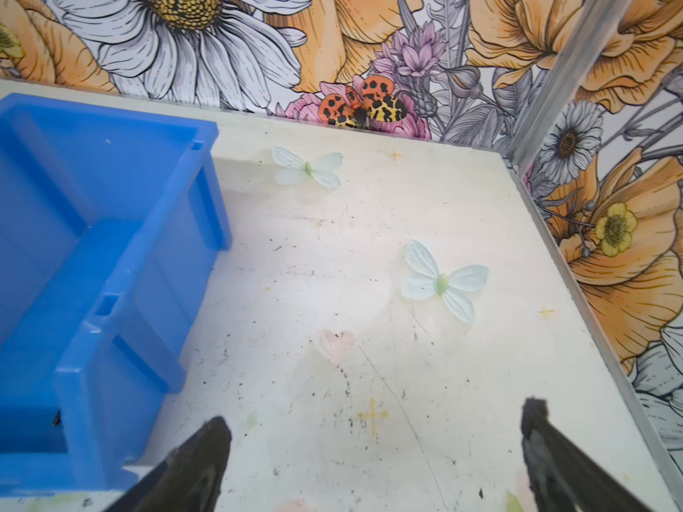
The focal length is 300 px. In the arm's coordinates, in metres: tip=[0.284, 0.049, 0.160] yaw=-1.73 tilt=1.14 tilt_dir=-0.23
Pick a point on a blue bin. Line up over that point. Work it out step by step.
Blue bin: at (94, 221)
Spot straight below the gripper: (339, 476)
Offset right in the picture ≈ -0.265 m
Offset up in the picture ≈ 0.204 m
Picture right, in the arm's axes = (cos(yaw), sin(yaw)) = (cos(-1.73), sin(-1.73)) = (-0.159, -0.987)
Picture up, in the arm's axes = (-sin(yaw), cos(yaw)) = (0.987, -0.159)
Move = offset right · picture right + offset up · picture up = -0.265 · (-0.159, -0.987) + 0.204 · (0.987, -0.159) = (0.243, 0.229) m
Goal = tip + move = (0.284, 0.049) + (0.243, 0.229) = (0.527, 0.278) m
Distance to move = √(0.243² + 0.229²) = 0.334 m
Lined up before the move (within 0.02 m)? 0.334 ≥ 0.02, so no
